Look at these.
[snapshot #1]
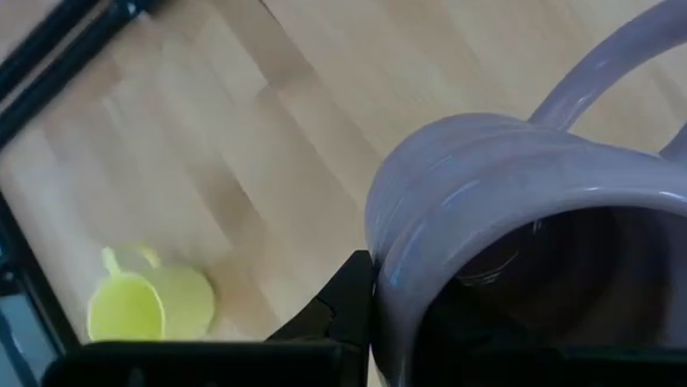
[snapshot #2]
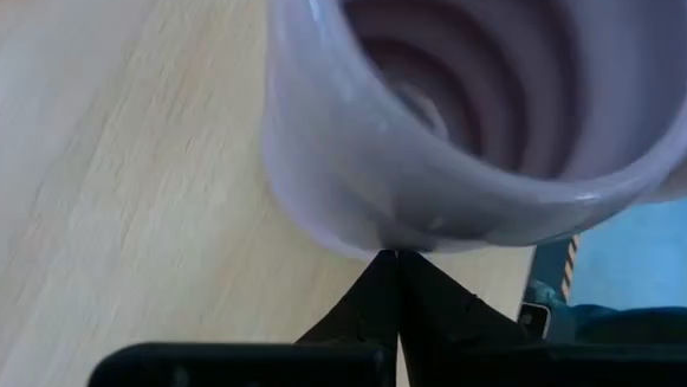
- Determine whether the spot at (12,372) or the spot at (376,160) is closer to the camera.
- Between the spot at (376,160) and the spot at (12,372), the nearer to the camera turns out to be the spot at (376,160).
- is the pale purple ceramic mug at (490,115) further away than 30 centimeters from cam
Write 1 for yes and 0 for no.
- 0
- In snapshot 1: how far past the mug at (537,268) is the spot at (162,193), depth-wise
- The distance from the camera to the spot at (162,193) exceeds that to the mug at (537,268) by 31.8 centimeters.
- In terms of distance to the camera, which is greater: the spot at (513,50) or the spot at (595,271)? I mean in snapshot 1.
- Comparing the spot at (513,50) with the spot at (595,271), the object at greater depth is the spot at (513,50).
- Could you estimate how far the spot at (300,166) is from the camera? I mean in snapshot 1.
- The camera sees the spot at (300,166) at a depth of 41.2 centimeters.
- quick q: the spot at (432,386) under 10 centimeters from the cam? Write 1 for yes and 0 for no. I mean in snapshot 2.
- 1
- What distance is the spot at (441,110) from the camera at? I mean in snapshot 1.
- In camera coordinates, the spot at (441,110) has a depth of 23.5 centimeters.
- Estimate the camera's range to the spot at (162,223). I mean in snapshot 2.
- The distance between the camera and the spot at (162,223) comes out to 14.1 centimeters.
